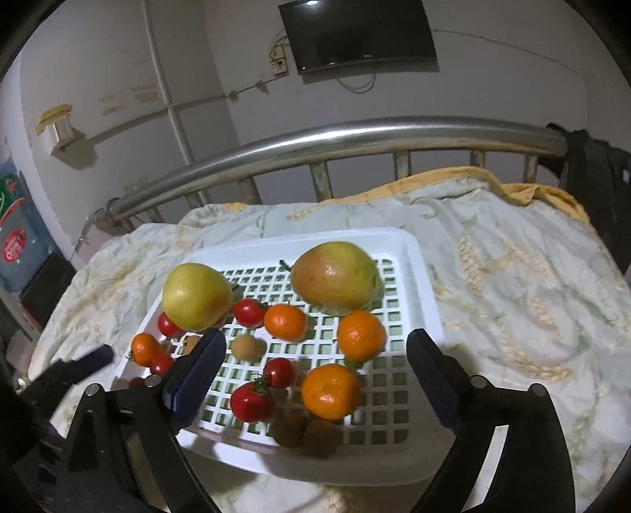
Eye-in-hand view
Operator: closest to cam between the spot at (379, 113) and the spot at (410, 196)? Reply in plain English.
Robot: The spot at (410, 196) is closest.
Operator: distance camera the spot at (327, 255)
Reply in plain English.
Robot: Close to 8 inches.
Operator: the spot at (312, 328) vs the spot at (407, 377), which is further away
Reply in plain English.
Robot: It would be the spot at (312, 328).
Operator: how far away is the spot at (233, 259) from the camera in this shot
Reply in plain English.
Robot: The camera is 13 inches from the spot at (233, 259).
